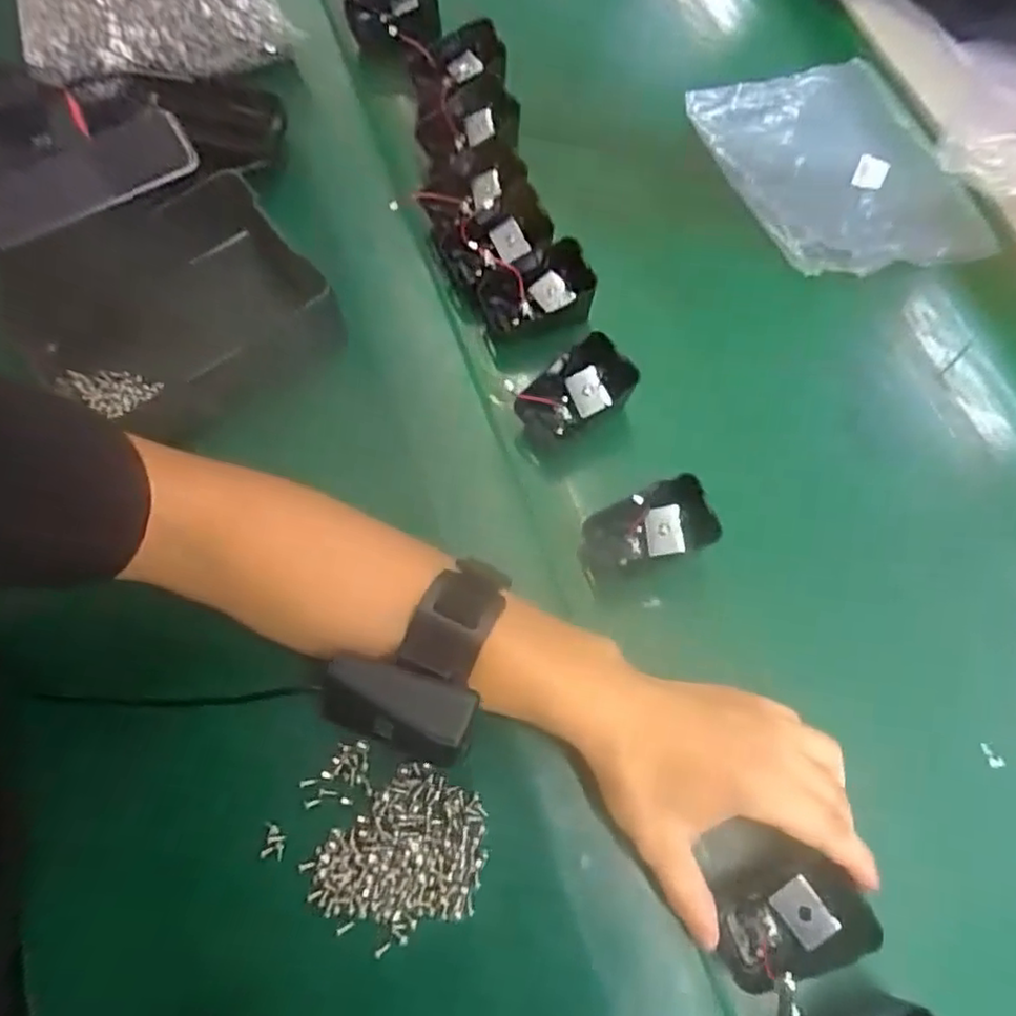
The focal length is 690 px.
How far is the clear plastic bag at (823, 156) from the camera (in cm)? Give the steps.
Edges: (686, 97), (997, 249)
True span ≈ 25.3 cm
Span in the image = √((997 - 686)² + (249 - 97)²) = 346 px
Distance from the camera = focal length × true span / span in the image = 690 × 25.3 / 346 = 50.5 cm
